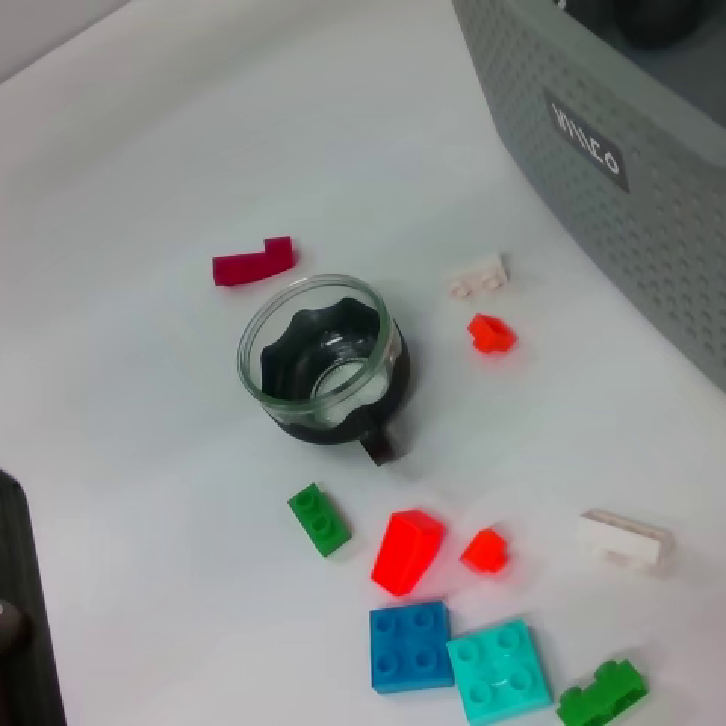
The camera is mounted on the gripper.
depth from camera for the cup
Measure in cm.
around 46.2 cm
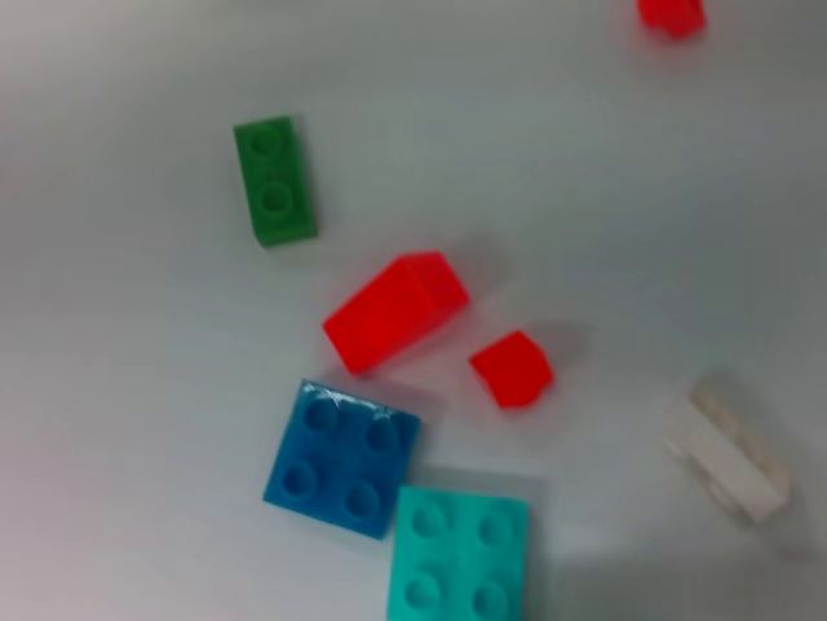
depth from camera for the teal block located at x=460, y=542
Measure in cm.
around 18.7 cm
